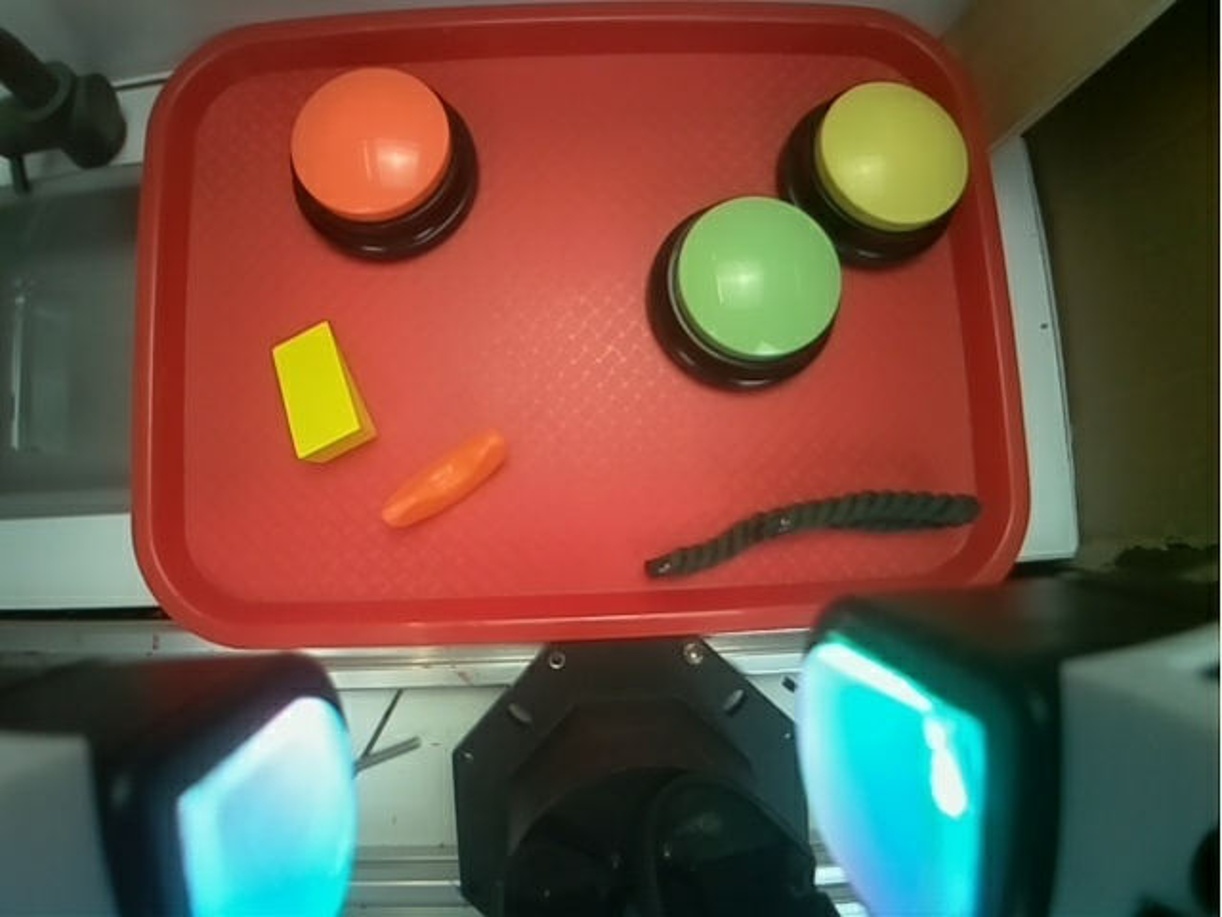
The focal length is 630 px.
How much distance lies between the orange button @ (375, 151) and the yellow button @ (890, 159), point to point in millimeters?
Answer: 228
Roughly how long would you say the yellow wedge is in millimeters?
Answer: 60
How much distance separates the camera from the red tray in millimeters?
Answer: 301
